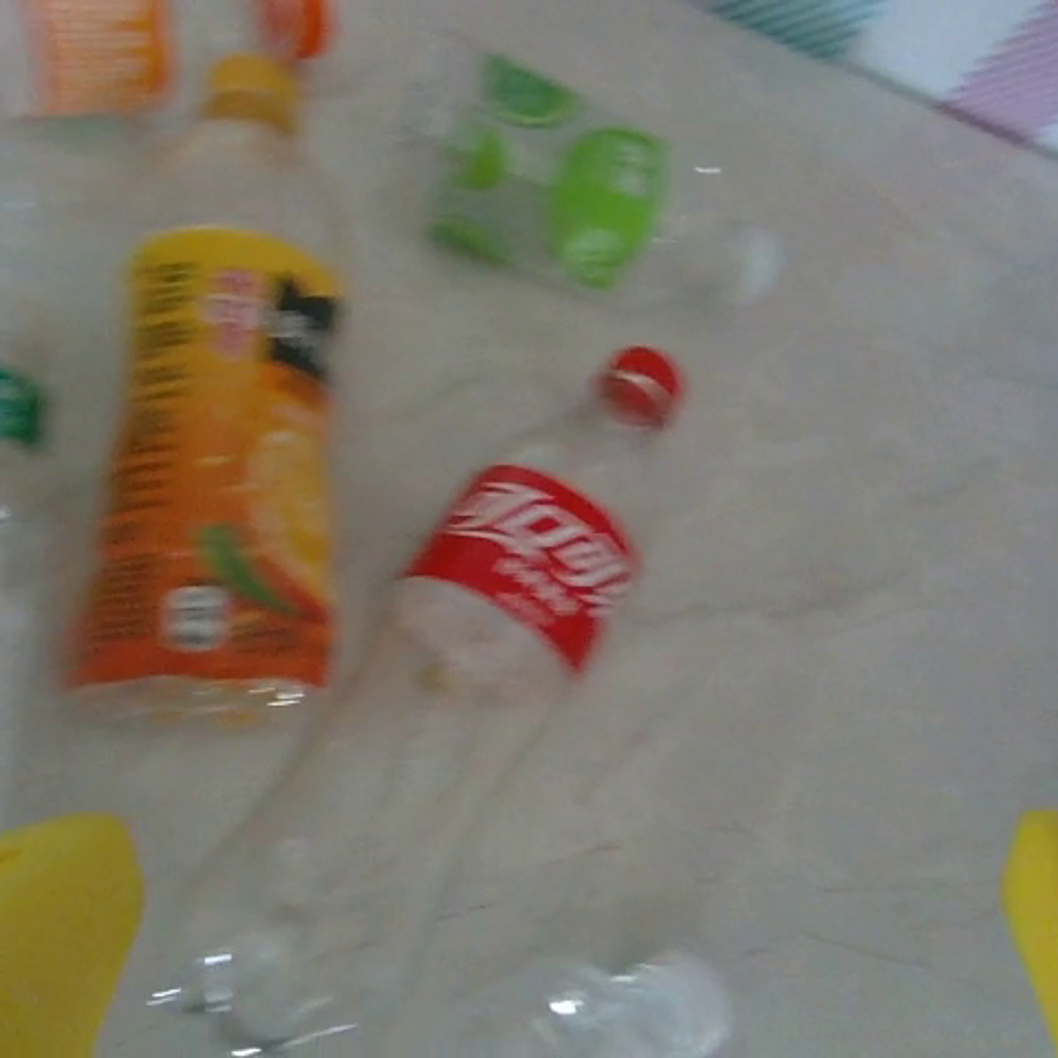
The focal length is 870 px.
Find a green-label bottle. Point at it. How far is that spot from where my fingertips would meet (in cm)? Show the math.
Where the fingertips would meet: at (570, 859), depth ≈ 9.3 cm
Green-label bottle: at (576, 199), depth ≈ 30.8 cm
Ahead = object depth − fingertip depth = 30.8 − 9.3 = 21.5 cm
Right of the fingertips ≈ 0.4 cm
Down from the fingertips ≈ -15.4 cm
Total distance = √(ahead² + right² + down²) = √(21.5² + 0.4² + (-15.4)²) = 26.4 cm
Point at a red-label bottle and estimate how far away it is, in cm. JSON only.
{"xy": [525, 569], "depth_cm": 24.0}
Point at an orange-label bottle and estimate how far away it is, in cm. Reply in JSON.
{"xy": [208, 497], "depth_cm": 21.0}
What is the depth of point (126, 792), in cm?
23.4
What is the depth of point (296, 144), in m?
0.278
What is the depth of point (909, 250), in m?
0.478
